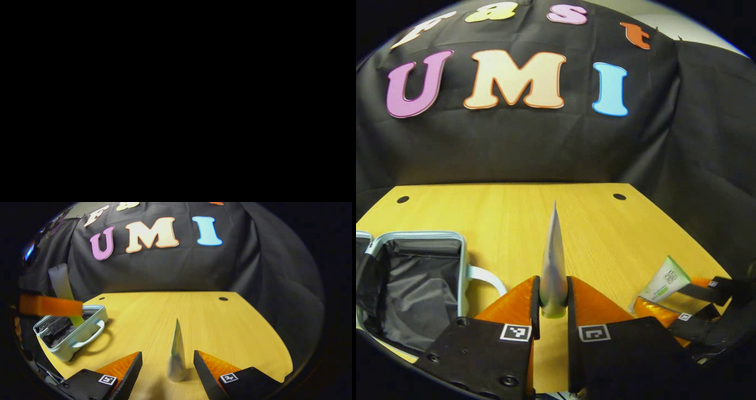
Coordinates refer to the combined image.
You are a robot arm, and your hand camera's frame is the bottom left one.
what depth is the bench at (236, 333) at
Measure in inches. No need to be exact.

11 inches

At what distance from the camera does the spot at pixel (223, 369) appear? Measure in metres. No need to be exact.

0.09 metres

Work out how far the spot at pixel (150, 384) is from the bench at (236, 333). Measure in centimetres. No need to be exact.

30 centimetres

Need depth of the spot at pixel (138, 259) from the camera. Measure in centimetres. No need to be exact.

64 centimetres

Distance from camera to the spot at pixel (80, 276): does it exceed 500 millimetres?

yes

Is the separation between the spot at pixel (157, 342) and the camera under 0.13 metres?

no

